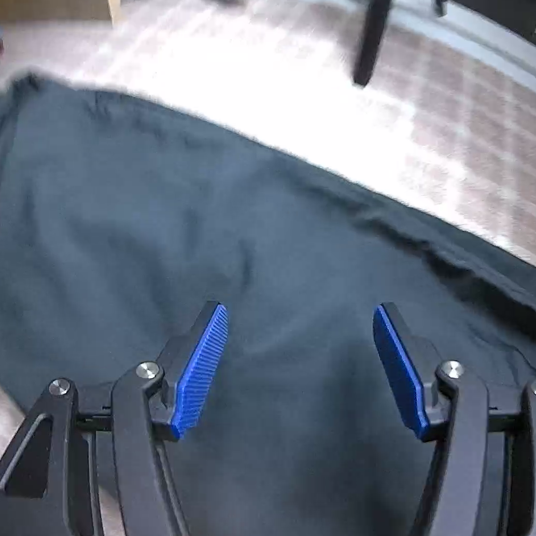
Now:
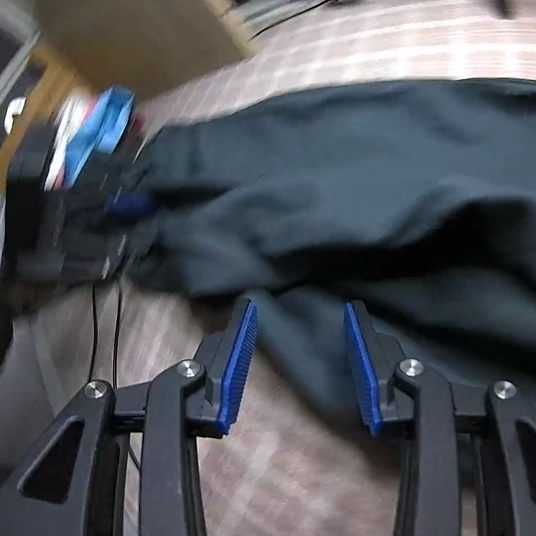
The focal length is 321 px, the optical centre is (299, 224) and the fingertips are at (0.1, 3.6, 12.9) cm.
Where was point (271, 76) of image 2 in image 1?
[116, 56]
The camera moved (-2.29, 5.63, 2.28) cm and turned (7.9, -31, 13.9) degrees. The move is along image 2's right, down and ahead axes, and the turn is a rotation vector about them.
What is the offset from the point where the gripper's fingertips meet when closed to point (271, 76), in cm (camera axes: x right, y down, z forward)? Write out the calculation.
In image 1: (116, 56)
Lens distortion: too large to triangulate
Estimated depth ≈ 29.8 cm
Right of the camera ≈ -2.8 cm
Down from the camera ≈ -14.9 cm
Offset = (right, down, depth) - fingertips = (-2.8, -14.9, 29.8) - (0.1, 3.6, 12.9) = (-2.9, -18.5, 16.9) cm
Would the fingertips close on that exact spot? no
